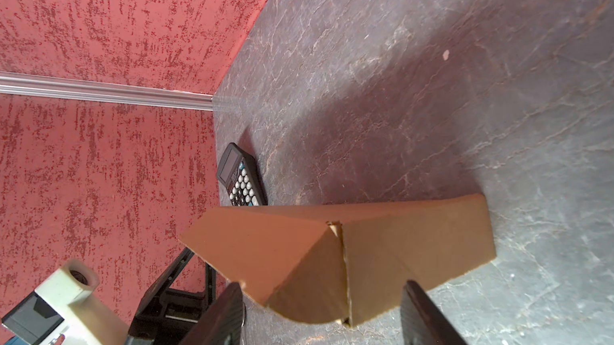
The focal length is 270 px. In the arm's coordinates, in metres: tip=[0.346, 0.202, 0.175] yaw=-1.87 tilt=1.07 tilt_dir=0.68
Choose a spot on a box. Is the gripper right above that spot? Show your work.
Box: pixel (324, 263)
Where the gripper would land: (514, 226)
Error right in the picture ≈ -0.013 m
Error up in the picture ≈ 0.004 m
Picture right, in the arm's axes = (cos(yaw), sin(yaw)) = (cos(-1.87), sin(-1.87)) = (-0.295, -0.956)
Picture up, in the arm's axes = (-sin(yaw), cos(yaw)) = (0.956, -0.295)
Move = error right × picture right + error up × picture up = -0.013 × (-0.295, -0.956) + 0.004 × (0.956, -0.295) = (0.008, 0.011) m
Goal = tip + move = (0.346, 0.202) + (0.008, 0.011) = (0.354, 0.213) m
Length of the move = √(0.008² + 0.011²) = 0.014 m
Lined up (within 0.02 m)? 0.014 < 0.02, so yes
